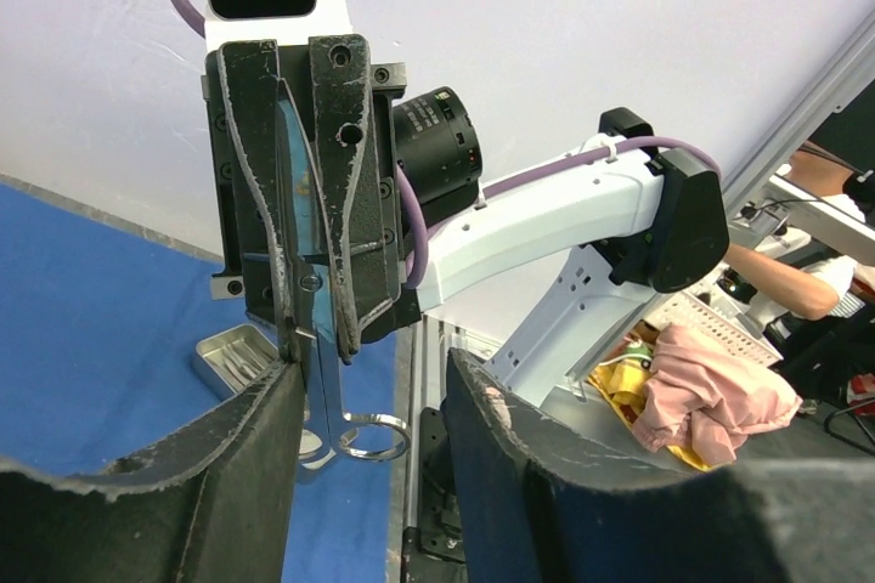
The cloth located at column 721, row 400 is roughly 18 centimetres across.
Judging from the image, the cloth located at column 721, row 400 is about 25 centimetres long.
